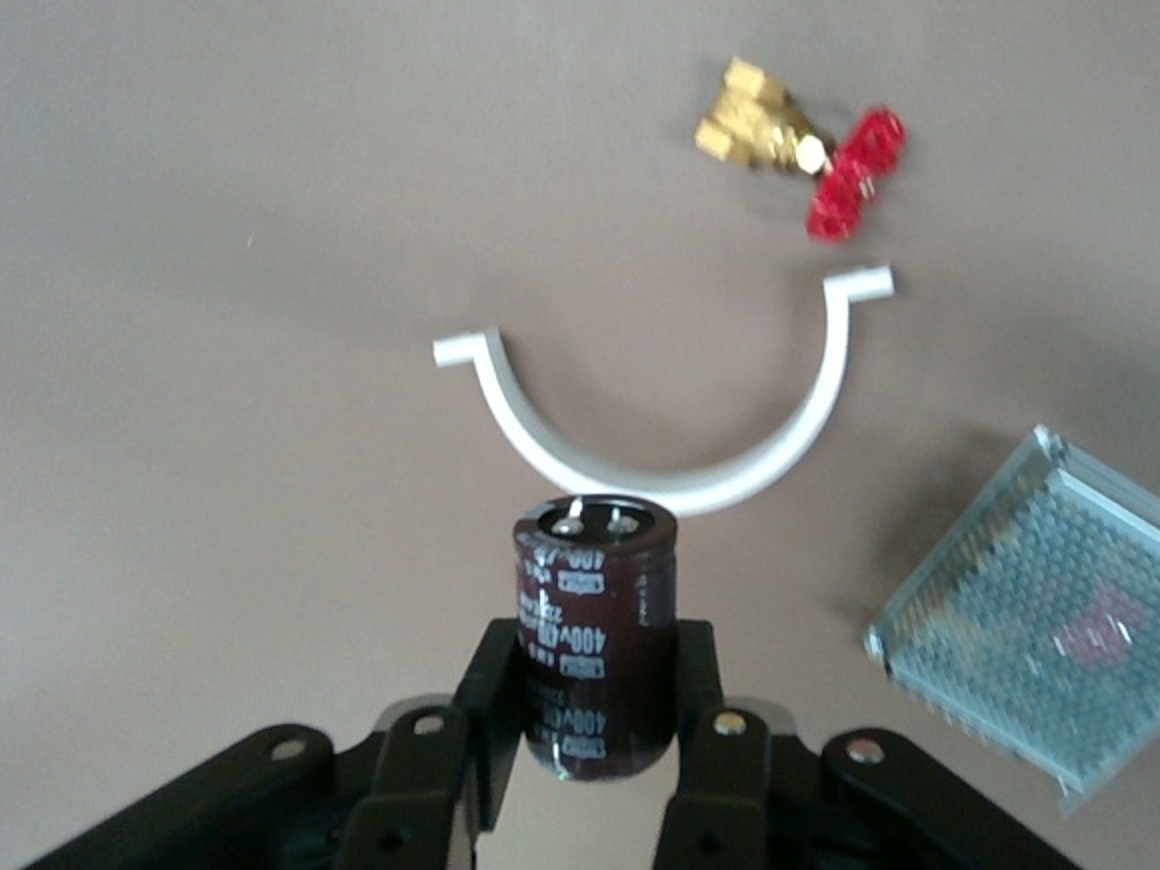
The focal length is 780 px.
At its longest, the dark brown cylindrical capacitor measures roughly 2.0 in.
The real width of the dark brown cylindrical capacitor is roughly 1.2 in.
